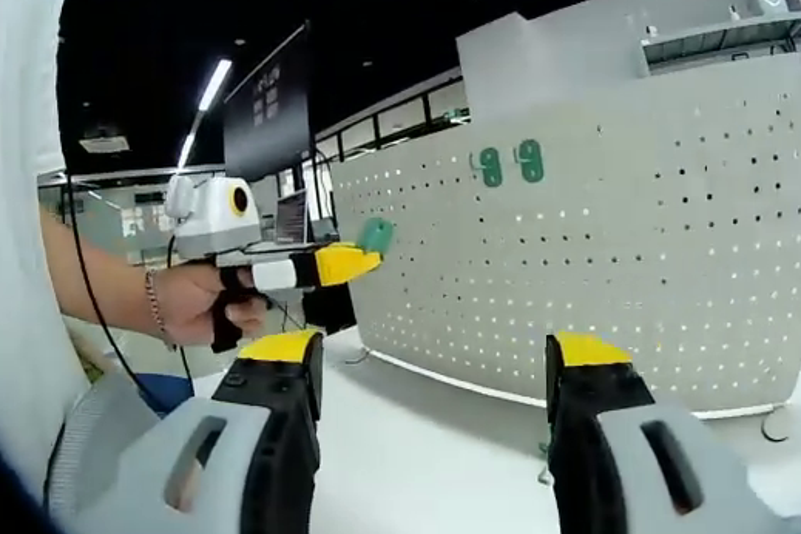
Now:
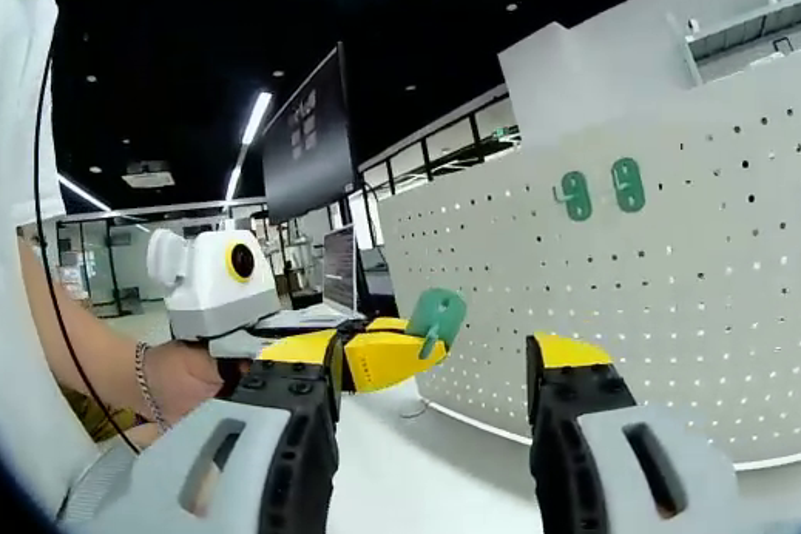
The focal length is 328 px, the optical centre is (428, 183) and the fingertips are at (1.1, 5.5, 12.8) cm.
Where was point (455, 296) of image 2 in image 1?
[388, 223]
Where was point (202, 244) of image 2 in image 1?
[212, 186]
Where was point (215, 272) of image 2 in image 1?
[222, 206]
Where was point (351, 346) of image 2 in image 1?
[320, 252]
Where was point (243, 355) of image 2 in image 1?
[241, 263]
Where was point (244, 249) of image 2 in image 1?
[241, 191]
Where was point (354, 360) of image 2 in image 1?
[321, 264]
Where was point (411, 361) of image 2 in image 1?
[358, 263]
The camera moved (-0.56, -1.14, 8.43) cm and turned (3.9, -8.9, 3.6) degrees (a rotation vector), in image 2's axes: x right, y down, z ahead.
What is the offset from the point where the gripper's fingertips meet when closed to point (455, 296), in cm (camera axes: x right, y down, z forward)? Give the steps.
In image 1: (388, 223)
Lens distortion: too large to triangulate
Depth by eye ≈ 15.9 cm
Right of the camera ≈ 1.4 cm
Down from the camera ≈ 5.7 cm
From the fingertips = (right, down, depth) - fingertips = (1.4, 5.7, 15.9) - (1.1, 5.5, 12.8) = (0.3, 0.2, 3.1) cm
Between the fingers? no
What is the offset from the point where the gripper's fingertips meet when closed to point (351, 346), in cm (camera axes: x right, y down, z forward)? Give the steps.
In image 1: (320, 252)
Lens distortion: too large to triangulate
Depth by eye ≈ 13.8 cm
Right of the camera ≈ -3.7 cm
Down from the camera ≈ 7.7 cm
From the fingertips = (right, down, depth) - fingertips = (-3.7, 7.7, 13.8) - (1.1, 5.5, 12.8) = (-4.8, 2.2, 1.0) cm
Between the fingers? no
